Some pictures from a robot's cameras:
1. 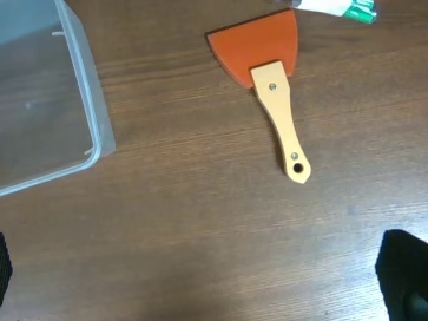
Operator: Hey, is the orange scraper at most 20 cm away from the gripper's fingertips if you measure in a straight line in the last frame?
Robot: No
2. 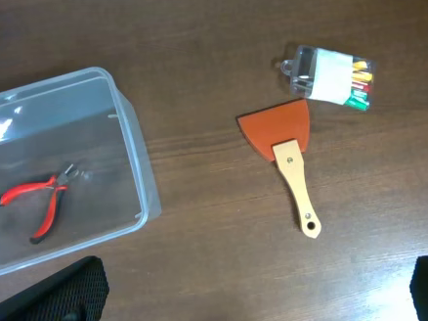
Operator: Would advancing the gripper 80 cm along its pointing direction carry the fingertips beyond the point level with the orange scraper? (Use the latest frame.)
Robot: Yes
